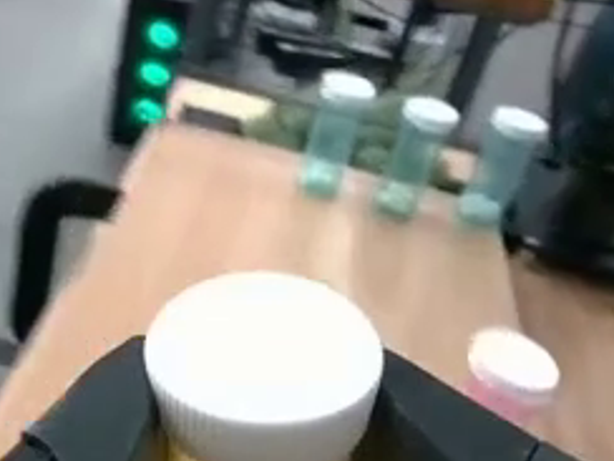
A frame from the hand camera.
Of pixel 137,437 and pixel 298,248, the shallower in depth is pixel 137,437.
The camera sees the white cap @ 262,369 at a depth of 8.8 centimetres.
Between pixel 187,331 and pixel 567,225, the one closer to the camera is pixel 187,331.
